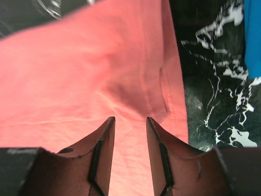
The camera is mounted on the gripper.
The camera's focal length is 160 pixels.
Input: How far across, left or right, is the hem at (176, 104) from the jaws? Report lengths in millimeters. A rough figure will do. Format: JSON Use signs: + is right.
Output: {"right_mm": 50}
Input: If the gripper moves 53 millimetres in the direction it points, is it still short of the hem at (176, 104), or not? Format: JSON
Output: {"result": false}
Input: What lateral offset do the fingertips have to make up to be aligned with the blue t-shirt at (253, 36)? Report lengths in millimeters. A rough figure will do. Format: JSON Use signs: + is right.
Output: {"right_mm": 91}
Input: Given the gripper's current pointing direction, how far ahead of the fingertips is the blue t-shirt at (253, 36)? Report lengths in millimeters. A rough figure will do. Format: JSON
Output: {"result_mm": 29}
